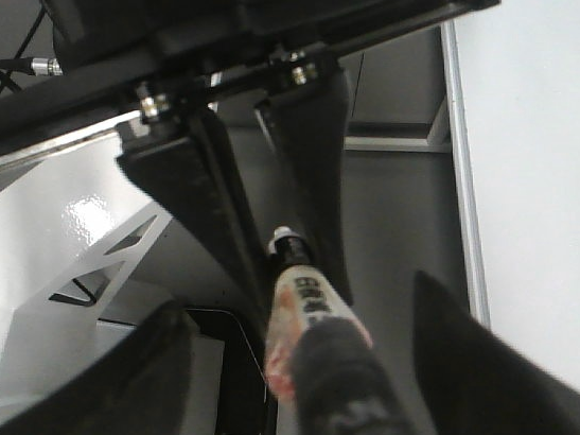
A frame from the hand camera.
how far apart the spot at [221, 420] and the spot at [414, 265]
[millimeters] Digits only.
509
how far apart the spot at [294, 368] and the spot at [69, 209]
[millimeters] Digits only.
395
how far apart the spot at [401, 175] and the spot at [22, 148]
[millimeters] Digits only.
1136
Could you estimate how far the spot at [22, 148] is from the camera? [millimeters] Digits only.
131
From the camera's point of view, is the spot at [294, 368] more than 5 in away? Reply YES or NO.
NO.
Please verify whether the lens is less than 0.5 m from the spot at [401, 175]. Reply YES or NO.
NO.
